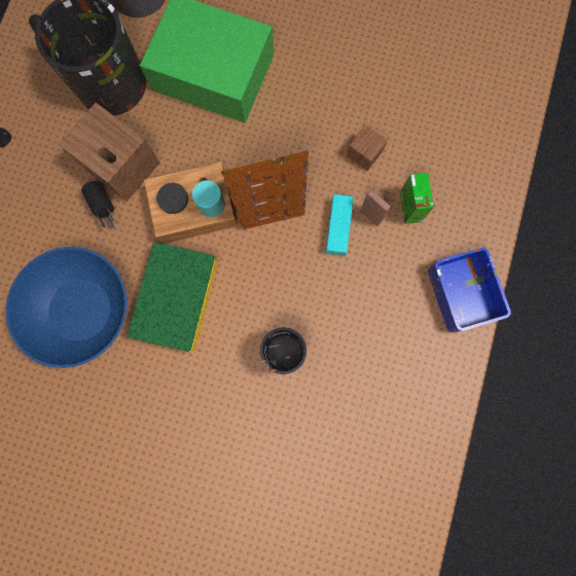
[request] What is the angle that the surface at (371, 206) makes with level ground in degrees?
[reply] 89 deg
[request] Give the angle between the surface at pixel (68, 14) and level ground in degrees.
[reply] 89 deg
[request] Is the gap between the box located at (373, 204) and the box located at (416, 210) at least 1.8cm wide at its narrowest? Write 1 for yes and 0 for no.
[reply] 1
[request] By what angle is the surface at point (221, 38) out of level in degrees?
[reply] 0 deg
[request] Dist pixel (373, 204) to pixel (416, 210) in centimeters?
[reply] 4.4cm
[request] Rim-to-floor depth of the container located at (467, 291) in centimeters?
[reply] 3.1cm
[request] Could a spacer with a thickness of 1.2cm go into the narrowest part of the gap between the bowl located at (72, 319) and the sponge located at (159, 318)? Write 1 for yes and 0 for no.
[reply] 0
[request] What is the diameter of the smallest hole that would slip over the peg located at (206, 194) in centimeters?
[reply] 2.9cm
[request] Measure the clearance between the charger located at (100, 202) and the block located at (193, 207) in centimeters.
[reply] 4.3cm
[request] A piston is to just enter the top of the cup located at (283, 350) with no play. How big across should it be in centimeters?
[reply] 4.1cm
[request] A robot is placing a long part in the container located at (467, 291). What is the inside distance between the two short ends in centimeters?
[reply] 7.3cm
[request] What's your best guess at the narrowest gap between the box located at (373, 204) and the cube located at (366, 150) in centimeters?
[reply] 4.3cm
